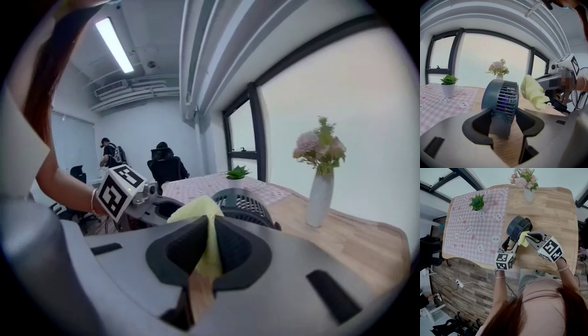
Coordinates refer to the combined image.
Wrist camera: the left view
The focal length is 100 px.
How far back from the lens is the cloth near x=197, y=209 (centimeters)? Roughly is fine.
Its depth is about 12cm.
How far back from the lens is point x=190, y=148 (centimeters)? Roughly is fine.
Its depth is about 273cm.
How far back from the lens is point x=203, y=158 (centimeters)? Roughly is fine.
Its depth is about 257cm.
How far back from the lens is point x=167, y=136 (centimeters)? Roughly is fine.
Its depth is about 254cm.
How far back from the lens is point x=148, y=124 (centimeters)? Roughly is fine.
Its depth is about 237cm.
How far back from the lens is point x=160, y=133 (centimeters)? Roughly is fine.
Its depth is about 249cm.
